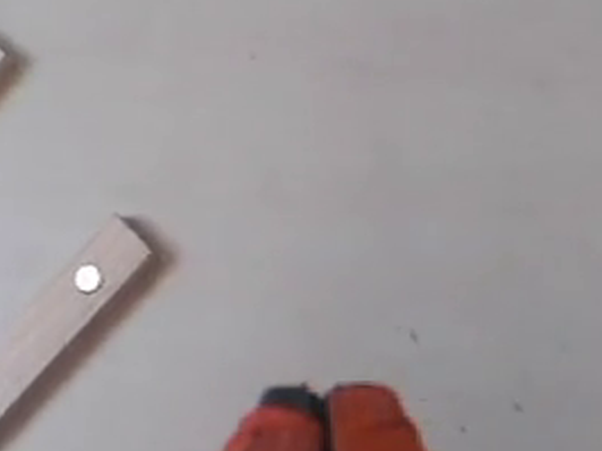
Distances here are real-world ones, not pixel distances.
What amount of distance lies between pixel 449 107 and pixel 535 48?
0.093 ft

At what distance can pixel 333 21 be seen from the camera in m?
0.32

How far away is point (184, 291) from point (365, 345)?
55mm

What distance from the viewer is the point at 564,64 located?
298mm

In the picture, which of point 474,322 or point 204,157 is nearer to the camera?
point 474,322

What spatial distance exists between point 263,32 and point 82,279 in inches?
3.52

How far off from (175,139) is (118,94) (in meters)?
0.03

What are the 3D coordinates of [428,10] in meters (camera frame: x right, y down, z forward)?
(0.036, -0.061, 0.314)

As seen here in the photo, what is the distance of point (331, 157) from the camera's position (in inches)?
12.32

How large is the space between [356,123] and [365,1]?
37 millimetres

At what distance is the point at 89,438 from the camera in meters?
0.32

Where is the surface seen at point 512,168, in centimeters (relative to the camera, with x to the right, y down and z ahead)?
(5.7, -1.5, 29.6)

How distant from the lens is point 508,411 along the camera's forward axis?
28.2cm

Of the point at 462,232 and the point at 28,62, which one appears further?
the point at 28,62

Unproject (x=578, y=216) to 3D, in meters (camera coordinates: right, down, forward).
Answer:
(0.072, -0.002, 0.288)

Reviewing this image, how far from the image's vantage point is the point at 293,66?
0.32m

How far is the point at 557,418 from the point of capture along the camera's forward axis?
27.8cm

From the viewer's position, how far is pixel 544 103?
298mm

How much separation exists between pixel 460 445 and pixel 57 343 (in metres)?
0.12

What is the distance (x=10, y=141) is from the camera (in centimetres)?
34.6
